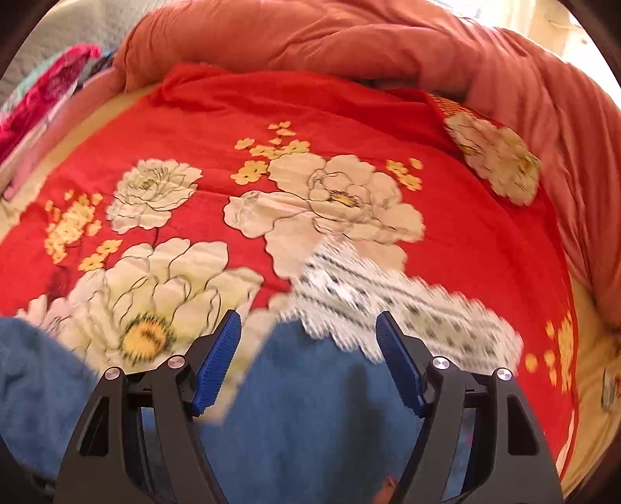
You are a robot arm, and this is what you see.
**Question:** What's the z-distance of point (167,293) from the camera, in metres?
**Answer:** 0.146

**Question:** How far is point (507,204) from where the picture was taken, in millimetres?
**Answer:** 232

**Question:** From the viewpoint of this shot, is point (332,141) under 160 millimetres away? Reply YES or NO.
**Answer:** NO

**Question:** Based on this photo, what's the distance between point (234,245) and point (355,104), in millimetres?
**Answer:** 273

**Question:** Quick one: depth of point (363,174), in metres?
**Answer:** 0.233

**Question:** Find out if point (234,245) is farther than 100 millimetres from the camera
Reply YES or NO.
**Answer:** YES

